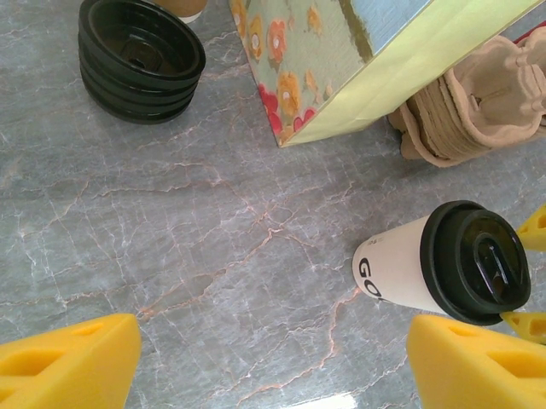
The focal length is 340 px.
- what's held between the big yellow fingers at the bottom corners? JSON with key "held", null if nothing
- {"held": null}
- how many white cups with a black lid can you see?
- just one
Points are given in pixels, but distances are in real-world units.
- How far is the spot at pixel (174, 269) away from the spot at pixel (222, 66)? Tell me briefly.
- Approximately 20.1cm.
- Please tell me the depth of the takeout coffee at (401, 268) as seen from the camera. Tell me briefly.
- 25.7cm or so.
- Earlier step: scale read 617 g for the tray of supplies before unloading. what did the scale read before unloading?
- The scale read 617 g before unloading.
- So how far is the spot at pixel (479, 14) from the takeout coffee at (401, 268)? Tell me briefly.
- roughly 17.6cm
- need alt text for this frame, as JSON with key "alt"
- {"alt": "Takeaway cafe supplies and a floral box on a grey marbled surface"}
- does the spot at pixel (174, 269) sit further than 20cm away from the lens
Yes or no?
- Yes.
